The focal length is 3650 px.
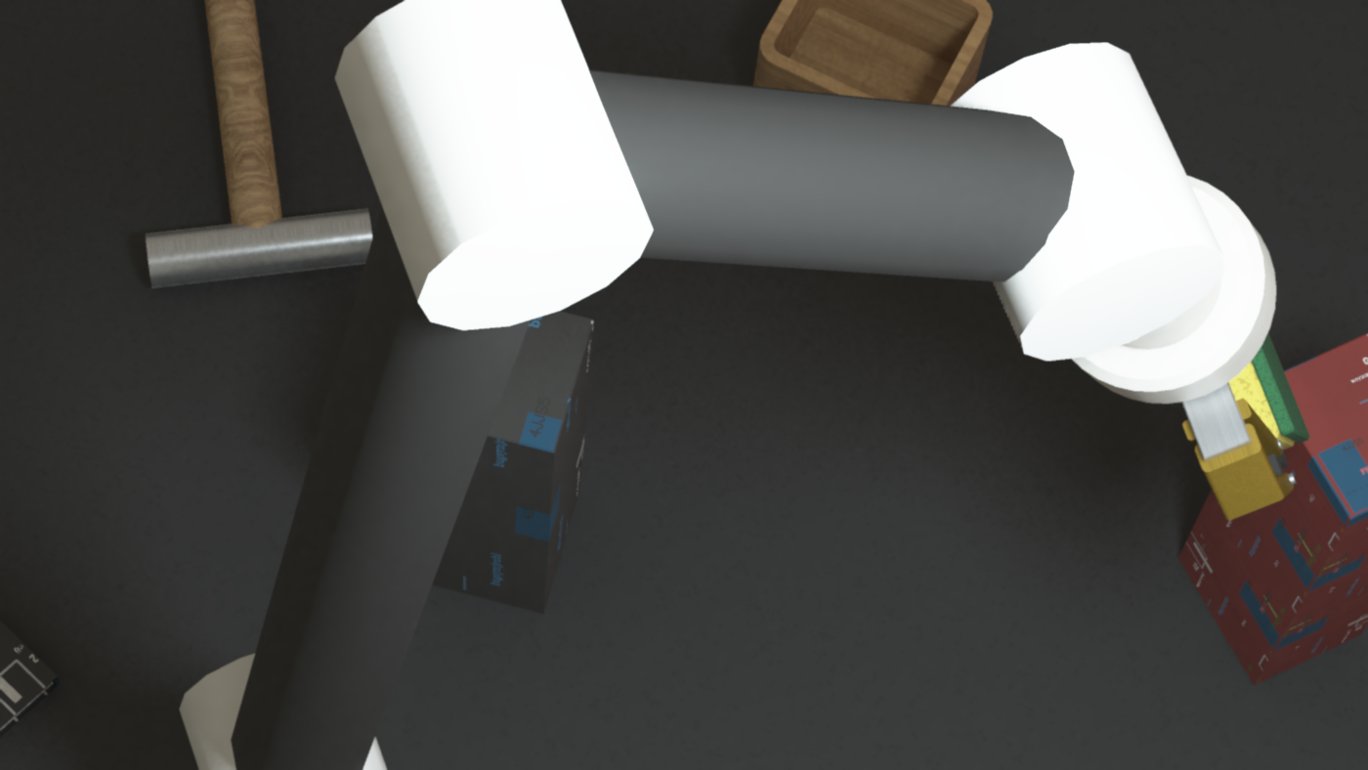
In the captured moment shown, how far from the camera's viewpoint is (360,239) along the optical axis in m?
1.80

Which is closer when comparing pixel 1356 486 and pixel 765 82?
pixel 1356 486

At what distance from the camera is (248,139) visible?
5.961 feet

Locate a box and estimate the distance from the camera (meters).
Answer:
[1303, 541], 1.623 meters

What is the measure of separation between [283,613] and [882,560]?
1.504 ft

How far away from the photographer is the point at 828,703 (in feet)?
5.70

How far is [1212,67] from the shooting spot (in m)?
1.90

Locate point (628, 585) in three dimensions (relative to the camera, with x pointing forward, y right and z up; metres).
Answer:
(1.756, -0.027, -0.097)

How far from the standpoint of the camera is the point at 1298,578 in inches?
64.81

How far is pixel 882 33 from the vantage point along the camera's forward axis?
6.200 feet

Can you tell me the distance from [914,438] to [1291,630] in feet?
0.71

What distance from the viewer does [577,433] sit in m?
1.67

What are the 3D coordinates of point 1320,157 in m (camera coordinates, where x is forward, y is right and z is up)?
(1.877, 0.328, 0.117)

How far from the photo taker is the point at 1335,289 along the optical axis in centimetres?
184.6

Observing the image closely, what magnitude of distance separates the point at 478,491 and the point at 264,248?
22.8 cm

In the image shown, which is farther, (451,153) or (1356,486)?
(1356,486)

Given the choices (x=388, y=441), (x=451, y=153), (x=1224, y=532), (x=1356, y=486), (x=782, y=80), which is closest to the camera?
(x=451, y=153)

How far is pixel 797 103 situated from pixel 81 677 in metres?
0.68
